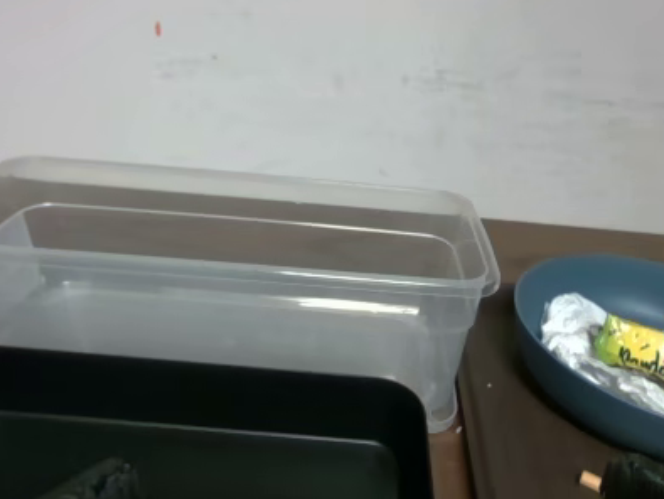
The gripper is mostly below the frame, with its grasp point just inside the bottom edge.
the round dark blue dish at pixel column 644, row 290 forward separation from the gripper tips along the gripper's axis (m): 0.33
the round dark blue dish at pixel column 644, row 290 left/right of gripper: right
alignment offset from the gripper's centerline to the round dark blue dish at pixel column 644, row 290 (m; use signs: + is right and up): 0.22, -0.12
